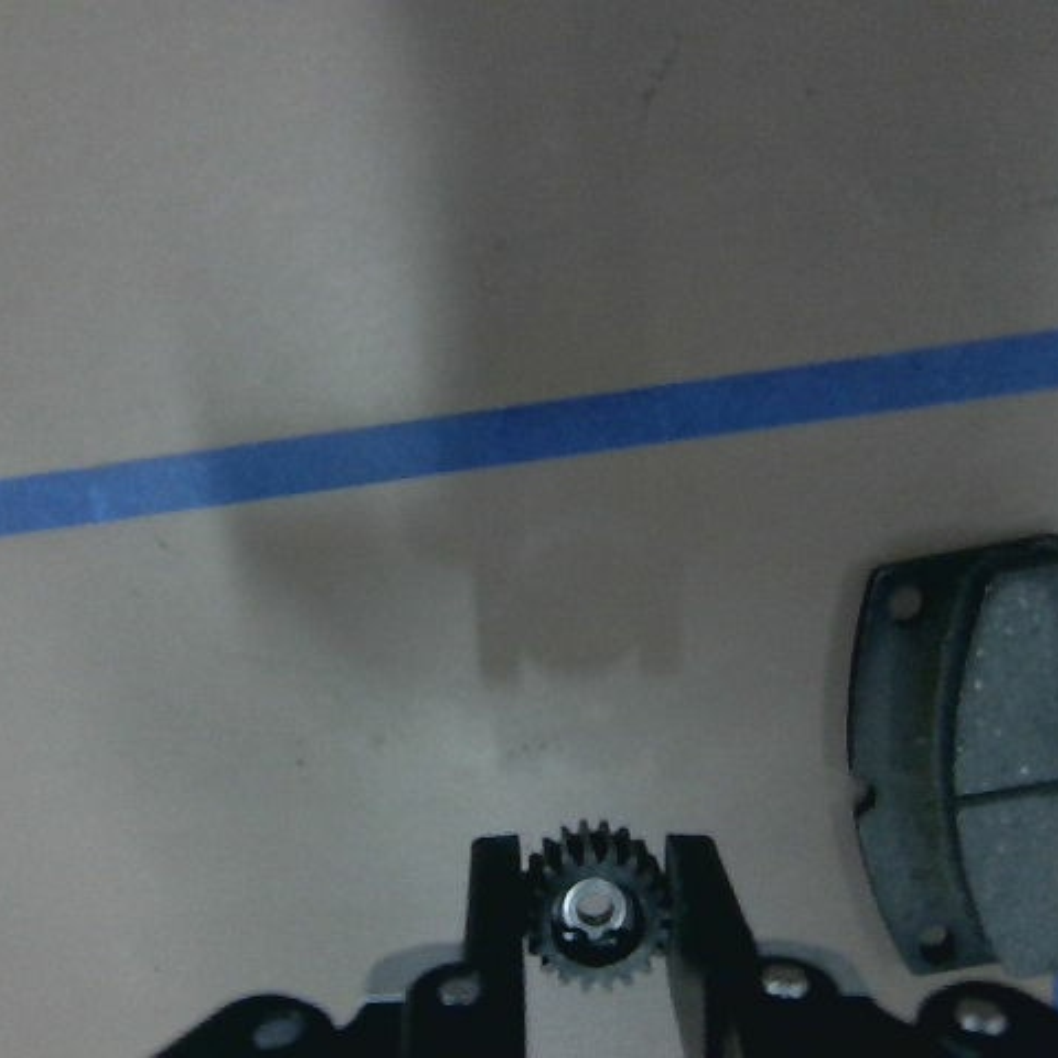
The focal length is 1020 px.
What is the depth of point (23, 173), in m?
0.157
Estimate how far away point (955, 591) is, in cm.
17.7
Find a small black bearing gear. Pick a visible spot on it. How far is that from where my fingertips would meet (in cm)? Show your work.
Where the fingertips would meet: at (592, 899), depth ≈ 16.0 cm
Small black bearing gear: at (598, 926), depth ≈ 15.3 cm
Ahead = object depth - fingertip depth = 15.3 - 16.0 = -0.7 cm
Right of the fingertips ≈ 0.0 cm
Down from the fingertips ≈ 0.2 cm
Straight-line distance = √(ahead² + right² + down²) = √((-0.7)² + 0.0² + 0.2²) = 0.7 cm
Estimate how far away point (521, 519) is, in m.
0.177
